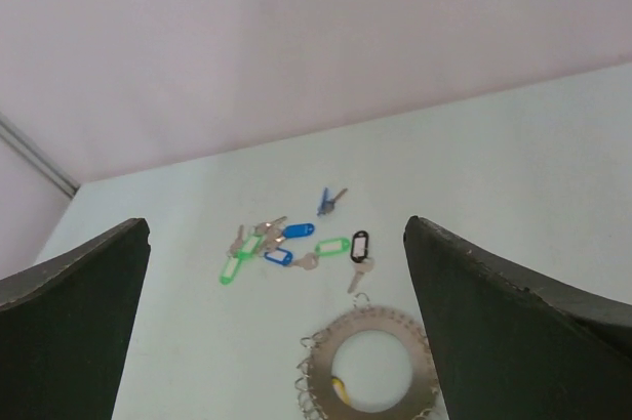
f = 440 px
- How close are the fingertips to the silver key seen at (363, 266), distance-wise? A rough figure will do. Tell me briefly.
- The silver key seen at (363, 266) is 0.42 metres away.
